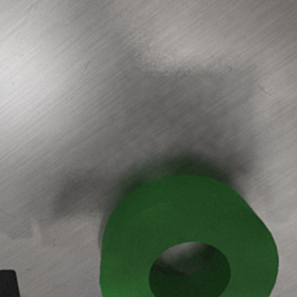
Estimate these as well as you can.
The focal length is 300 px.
Query: Does the hand have to go higher or lower in its camera image to point at the roll of tape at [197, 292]? Answer in a sentence.
Result: To point straight at the roll of tape, the robot's hand shifts in its camera picture down.
Query: Side offset from my fingertips to the roll of tape? Answer in a sentence.
Result: In the left-right direction, the roll of tape is displaced from the claw by 1.6 cm right.
Query: What's the approach distance from the fingertips to the roll of tape? Answer in a sentence.
Result: Along the tool axis, the roll of tape sits beyond the tool tip by 1.9 cm.
